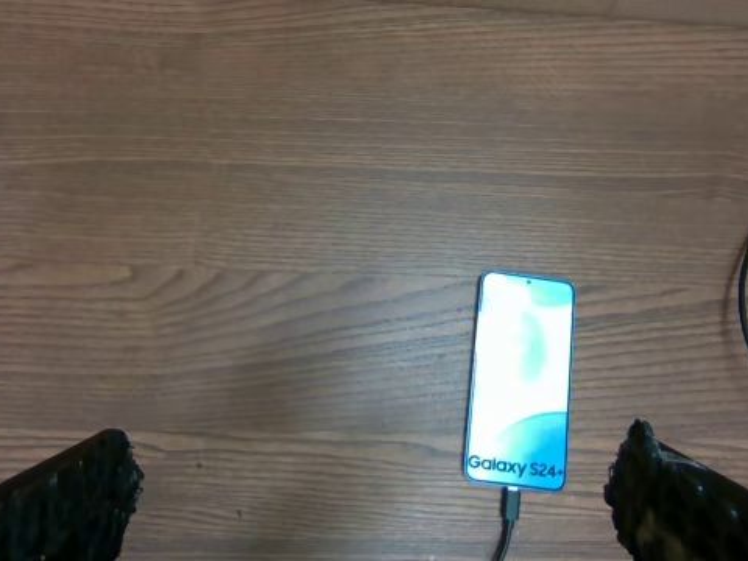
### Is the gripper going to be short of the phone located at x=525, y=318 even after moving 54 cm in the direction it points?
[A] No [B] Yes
A

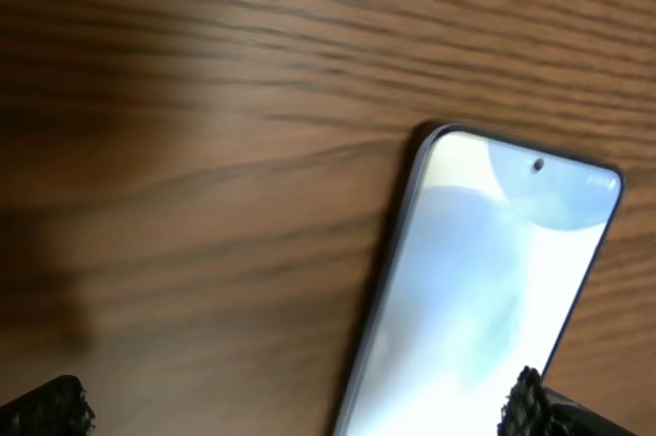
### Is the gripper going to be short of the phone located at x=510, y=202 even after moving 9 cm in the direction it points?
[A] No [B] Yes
A

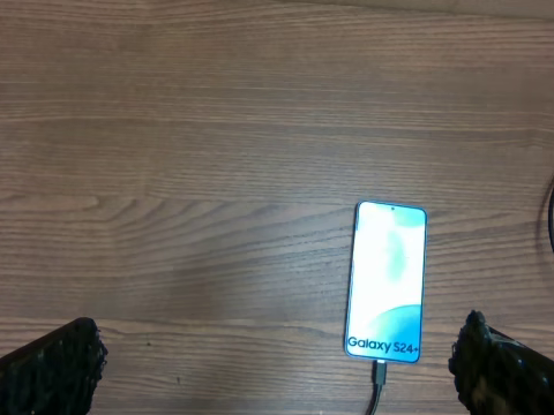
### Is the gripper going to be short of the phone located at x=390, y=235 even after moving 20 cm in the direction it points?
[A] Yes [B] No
A

